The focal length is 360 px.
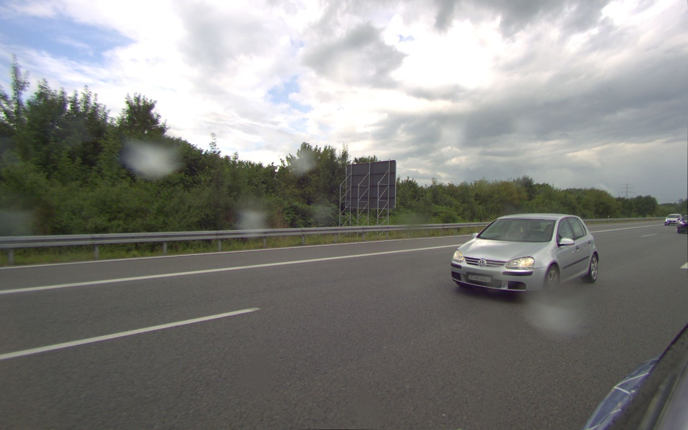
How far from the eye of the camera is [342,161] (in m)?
35.2

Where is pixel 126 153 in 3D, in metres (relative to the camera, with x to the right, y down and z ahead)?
(-14.53, -3.78, 24.28)

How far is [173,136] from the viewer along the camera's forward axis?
95.4 feet

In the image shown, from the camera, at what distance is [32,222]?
1224cm

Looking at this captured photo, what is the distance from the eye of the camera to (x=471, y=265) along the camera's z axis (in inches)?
261

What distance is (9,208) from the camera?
1253cm

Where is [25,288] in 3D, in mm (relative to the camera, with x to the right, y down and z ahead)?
(-5828, 1386, 6601)

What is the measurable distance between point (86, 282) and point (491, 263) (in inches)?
309

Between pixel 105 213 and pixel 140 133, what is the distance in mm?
14519

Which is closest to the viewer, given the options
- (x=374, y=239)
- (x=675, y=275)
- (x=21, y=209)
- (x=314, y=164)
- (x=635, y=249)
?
(x=675, y=275)

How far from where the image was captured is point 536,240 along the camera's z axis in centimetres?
649

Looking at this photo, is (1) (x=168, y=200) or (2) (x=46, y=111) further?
(2) (x=46, y=111)

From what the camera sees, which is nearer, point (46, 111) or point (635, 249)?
point (635, 249)

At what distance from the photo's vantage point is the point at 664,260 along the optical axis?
11.1 metres

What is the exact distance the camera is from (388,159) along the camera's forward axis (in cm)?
2295

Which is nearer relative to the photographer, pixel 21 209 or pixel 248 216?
pixel 21 209

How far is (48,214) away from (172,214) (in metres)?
4.10

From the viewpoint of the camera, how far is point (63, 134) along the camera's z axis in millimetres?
22493

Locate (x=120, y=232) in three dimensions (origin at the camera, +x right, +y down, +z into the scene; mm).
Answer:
(-8767, 817, 14249)

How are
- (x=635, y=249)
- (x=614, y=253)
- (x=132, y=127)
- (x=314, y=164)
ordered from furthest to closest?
(x=314, y=164) → (x=132, y=127) → (x=635, y=249) → (x=614, y=253)

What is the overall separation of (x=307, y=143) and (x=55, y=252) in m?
36.8

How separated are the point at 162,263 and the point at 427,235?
15.4 metres

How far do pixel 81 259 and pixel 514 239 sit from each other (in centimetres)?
1209
